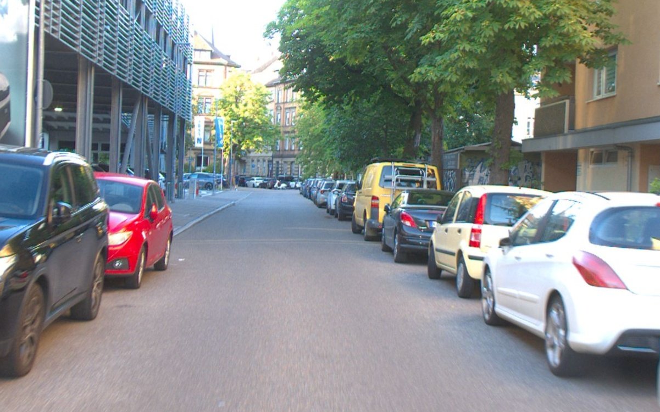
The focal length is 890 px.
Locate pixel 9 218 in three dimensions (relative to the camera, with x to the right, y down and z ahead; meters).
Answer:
(-2.47, 0.09, 6.81)

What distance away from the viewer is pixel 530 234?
888 centimetres

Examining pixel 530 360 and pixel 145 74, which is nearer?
pixel 530 360

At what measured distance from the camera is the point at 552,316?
25.5 feet

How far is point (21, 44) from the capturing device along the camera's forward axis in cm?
1725

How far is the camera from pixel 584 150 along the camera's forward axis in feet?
93.5

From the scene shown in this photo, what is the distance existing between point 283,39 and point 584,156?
592 inches

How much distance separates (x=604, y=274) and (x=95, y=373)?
395 centimetres

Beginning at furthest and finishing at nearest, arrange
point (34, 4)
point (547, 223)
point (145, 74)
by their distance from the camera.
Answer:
point (145, 74) > point (34, 4) > point (547, 223)

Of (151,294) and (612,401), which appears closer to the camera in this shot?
(612,401)

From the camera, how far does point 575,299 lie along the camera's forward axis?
7.05m

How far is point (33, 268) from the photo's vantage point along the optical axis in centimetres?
627

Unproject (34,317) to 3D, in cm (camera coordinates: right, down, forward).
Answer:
(-227, 82, 680)

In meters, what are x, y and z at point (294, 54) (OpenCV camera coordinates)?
(-1.46, -6.03, 36.88)

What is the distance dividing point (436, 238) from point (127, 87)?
2411 cm

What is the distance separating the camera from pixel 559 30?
17287mm

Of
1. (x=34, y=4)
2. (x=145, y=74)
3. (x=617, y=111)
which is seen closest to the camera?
(x=34, y=4)

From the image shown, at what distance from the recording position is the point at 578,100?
29029mm

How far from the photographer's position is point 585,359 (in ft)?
23.3

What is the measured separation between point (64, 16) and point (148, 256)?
12462 mm

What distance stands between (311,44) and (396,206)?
59.8ft

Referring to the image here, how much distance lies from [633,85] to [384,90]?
16.3 meters

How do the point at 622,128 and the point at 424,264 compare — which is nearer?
the point at 424,264
